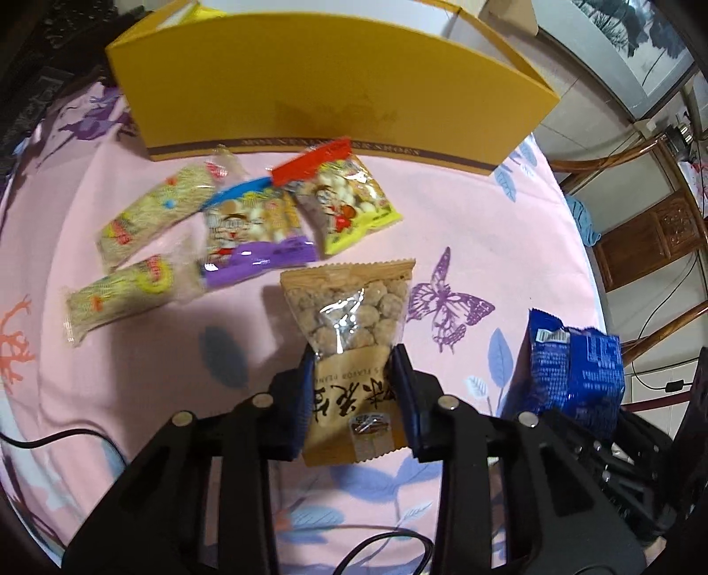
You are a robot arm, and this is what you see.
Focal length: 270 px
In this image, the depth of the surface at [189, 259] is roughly 6.0 in.
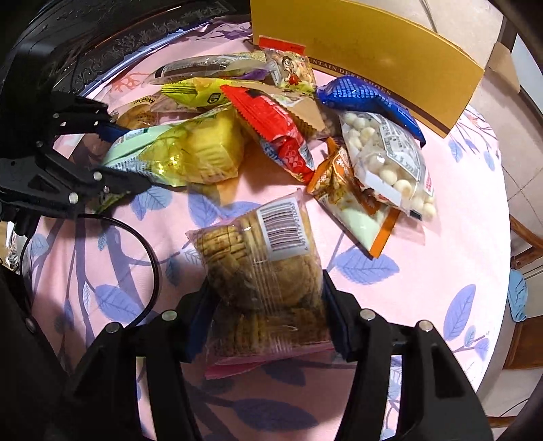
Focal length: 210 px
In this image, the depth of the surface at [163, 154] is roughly 5.0 in.
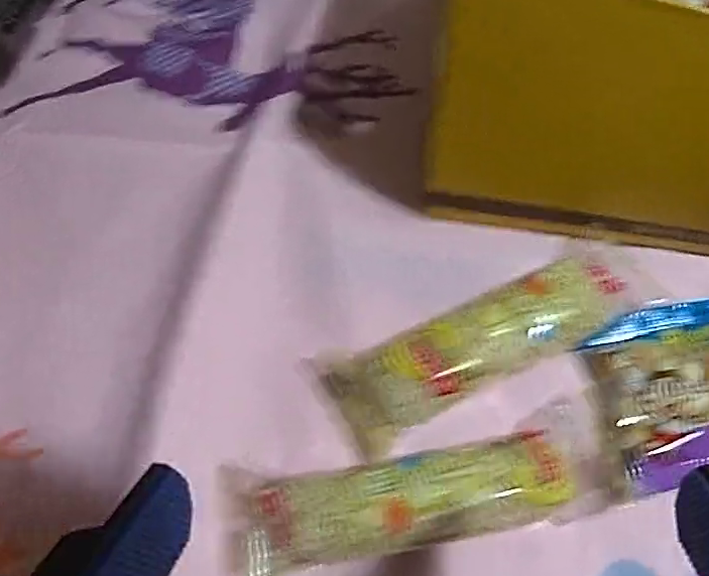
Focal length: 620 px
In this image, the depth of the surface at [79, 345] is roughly 9.0 in.
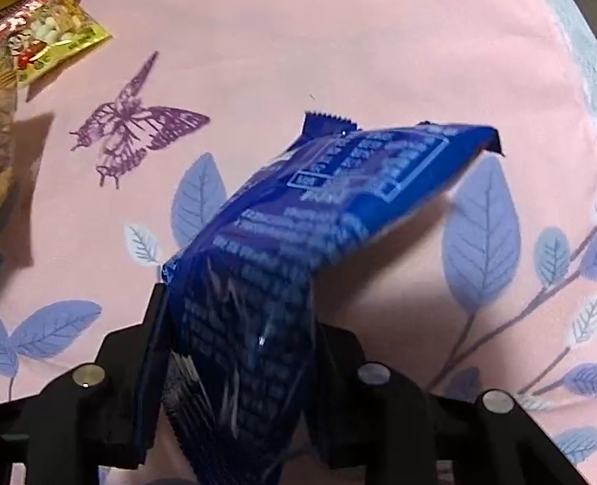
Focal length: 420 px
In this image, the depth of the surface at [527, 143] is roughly 5.9 in.
